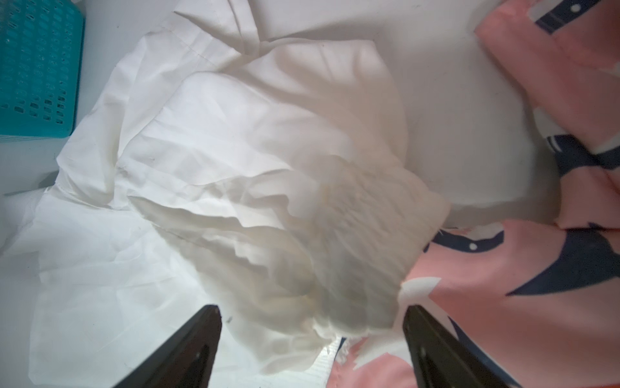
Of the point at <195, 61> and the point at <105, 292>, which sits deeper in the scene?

The point at <105, 292>

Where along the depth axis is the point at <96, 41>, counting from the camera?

13 in

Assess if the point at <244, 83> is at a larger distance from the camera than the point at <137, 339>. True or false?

False

